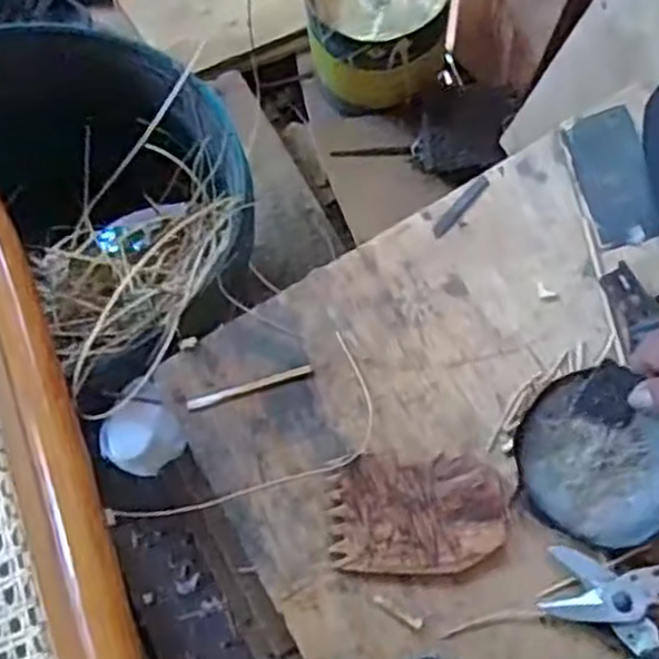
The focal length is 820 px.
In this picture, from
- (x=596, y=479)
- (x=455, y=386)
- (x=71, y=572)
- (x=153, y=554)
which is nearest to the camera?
(x=71, y=572)

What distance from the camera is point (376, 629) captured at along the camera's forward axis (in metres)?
0.486

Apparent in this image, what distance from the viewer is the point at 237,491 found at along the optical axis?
1.691 feet

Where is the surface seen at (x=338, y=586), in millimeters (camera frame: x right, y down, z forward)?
(6, 151, 495)

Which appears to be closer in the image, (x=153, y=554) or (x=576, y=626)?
(x=576, y=626)

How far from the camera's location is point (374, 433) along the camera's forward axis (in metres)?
0.514

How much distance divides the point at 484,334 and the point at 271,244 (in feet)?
1.295

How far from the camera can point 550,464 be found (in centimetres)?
47.7

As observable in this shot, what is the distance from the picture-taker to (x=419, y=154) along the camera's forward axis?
94.4 cm

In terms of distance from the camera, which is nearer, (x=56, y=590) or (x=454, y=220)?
(x=56, y=590)

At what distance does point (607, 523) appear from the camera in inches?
18.58

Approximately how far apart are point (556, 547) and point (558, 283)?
0.166 metres

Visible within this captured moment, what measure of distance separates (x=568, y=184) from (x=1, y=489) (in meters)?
0.394

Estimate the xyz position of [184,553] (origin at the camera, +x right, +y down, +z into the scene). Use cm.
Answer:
(-14.0, 21.7, 82.5)

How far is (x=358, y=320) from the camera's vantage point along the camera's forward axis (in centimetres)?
53.6

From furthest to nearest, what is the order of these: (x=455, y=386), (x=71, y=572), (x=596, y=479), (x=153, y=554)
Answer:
(x=153, y=554)
(x=455, y=386)
(x=596, y=479)
(x=71, y=572)

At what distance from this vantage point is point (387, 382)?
52.4 cm

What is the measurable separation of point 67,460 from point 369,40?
1.831ft

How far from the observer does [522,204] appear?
552 millimetres

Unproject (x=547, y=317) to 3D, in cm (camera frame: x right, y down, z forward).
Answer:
(14.2, -0.8, 52.8)

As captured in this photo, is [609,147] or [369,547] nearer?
[369,547]

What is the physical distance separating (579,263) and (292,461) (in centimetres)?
22.6

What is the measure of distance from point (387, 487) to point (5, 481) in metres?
0.211
